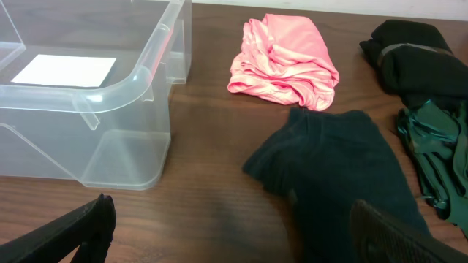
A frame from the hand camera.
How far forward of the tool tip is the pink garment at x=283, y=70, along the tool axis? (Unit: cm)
25.6 cm
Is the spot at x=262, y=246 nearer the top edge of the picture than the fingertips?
no
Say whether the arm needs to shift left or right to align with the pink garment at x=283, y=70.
right
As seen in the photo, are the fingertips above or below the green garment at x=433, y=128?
below
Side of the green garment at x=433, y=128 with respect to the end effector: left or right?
right
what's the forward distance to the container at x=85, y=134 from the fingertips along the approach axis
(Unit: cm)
6.8 cm
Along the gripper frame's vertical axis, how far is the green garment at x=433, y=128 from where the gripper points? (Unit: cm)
3.1 cm down
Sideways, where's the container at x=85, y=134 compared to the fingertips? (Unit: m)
0.097 m to the left
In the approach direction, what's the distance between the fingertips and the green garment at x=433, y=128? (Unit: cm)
16.0 cm
